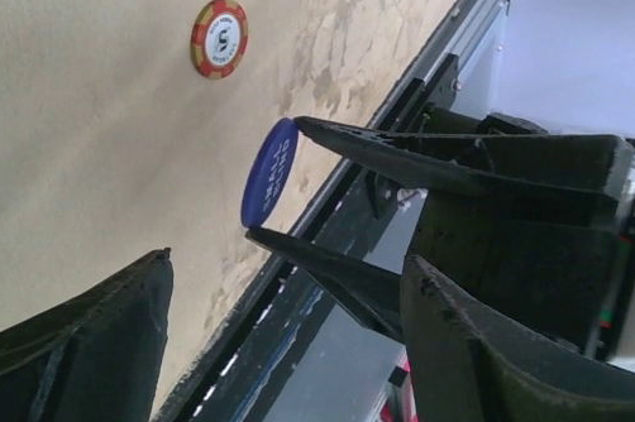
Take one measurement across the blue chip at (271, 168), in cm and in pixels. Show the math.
Actual size ≈ 4.5 cm
Edge pixels: (248, 226), (291, 119)
Apparent size = √((291 − 248)² + (226 − 119)²) = 115 px
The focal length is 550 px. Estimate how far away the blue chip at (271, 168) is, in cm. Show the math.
Depth = focal length × actual size / apparent size = 550 × 4.5 / 115 = 21.5 cm
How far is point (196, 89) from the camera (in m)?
0.27
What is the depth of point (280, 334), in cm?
45.1
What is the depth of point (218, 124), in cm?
29.5
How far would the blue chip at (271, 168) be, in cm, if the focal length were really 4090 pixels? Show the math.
Depth = focal length × actual size / apparent size = 4090 × 4.5 / 115 = 160.0 cm
